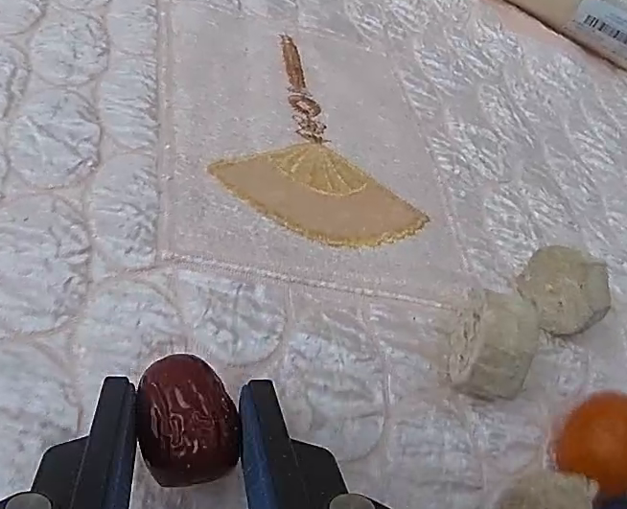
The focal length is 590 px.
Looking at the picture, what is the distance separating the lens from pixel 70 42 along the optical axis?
7.72 inches

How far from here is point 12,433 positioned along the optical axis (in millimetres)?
120

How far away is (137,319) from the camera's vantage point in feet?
0.49

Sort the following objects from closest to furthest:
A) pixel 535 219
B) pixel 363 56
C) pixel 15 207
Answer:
1. pixel 15 207
2. pixel 535 219
3. pixel 363 56

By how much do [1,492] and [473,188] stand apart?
192mm

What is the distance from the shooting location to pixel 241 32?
23.2cm

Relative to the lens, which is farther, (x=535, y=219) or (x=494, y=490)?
(x=535, y=219)

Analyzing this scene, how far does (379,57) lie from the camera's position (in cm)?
25.6

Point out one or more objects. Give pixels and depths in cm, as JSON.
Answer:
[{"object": "red date", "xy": [188, 422], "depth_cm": 11.2}]

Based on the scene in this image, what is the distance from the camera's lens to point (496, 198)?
22.8cm

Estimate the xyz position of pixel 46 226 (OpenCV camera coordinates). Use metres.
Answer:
(-0.074, -0.008, 0.152)

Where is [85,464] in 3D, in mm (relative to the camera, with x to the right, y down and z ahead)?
(-35, 34, 85)

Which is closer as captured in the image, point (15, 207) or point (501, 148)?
point (15, 207)

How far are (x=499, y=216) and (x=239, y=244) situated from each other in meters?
0.11

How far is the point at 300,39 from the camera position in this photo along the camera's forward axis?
242 millimetres

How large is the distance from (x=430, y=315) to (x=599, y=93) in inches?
8.96

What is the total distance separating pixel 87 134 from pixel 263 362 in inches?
3.59

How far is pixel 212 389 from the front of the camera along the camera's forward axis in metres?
0.12
